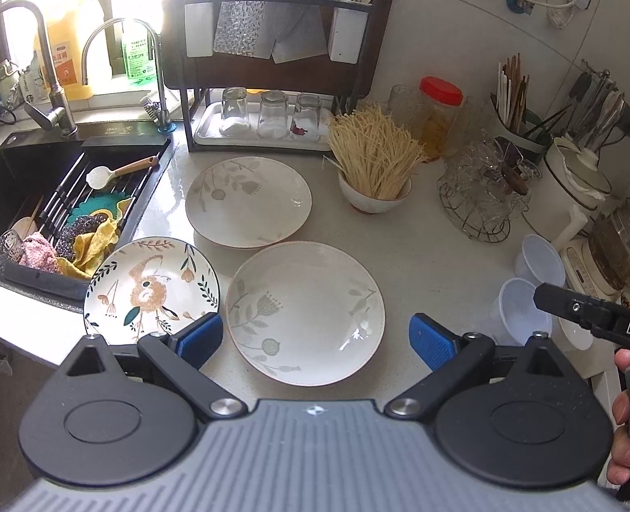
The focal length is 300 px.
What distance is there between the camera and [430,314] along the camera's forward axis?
395mm

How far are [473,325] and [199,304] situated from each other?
37.7 centimetres

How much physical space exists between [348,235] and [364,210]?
0.148ft

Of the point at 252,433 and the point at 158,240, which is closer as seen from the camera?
the point at 252,433

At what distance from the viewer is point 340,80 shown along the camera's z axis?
469mm

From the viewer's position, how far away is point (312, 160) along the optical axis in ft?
1.76

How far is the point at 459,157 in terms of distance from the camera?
0.47m

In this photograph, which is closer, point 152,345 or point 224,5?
point 152,345

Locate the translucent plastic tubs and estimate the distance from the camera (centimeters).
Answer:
(524, 311), 40.2 centimeters

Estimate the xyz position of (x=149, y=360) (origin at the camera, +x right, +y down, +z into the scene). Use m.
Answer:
(-0.049, 0.031, 0.077)

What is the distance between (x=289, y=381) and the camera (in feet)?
0.95

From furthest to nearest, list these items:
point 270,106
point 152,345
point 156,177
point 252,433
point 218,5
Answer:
point 270,106 → point 156,177 → point 218,5 → point 152,345 → point 252,433

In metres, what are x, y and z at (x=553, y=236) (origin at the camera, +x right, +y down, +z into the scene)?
(0.514, -0.038, 0.505)

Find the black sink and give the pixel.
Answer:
[29,169]

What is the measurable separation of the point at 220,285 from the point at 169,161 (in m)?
0.28

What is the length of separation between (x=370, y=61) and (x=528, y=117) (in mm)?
408

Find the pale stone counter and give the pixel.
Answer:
[431,255]

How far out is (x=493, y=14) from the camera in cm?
37.7

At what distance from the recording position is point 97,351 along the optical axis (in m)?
0.07

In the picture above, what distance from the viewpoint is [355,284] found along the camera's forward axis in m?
0.38
